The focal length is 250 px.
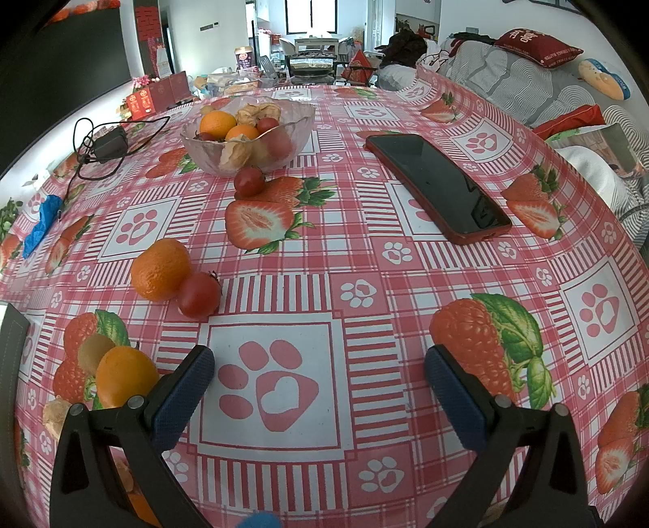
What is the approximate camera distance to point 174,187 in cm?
20.4

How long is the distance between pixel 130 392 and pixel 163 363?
0.033m

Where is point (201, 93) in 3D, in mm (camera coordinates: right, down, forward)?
(-457, -719, 699)

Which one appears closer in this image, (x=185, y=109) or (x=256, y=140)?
(x=256, y=140)

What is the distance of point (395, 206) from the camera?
0.178 m

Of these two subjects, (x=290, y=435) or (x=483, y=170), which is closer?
(x=290, y=435)

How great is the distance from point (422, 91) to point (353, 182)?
373 millimetres

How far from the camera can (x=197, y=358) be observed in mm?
92

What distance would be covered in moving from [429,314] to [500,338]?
4.9cm

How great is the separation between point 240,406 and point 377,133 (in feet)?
1.006

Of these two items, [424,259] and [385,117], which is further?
[385,117]

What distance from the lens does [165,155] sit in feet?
0.831

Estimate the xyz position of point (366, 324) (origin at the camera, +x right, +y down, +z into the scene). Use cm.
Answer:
(2.4, 2.4, 12.3)

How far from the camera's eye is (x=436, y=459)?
81mm

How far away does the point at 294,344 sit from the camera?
117 mm

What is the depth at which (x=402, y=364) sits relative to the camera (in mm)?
109

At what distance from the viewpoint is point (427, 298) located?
0.429ft
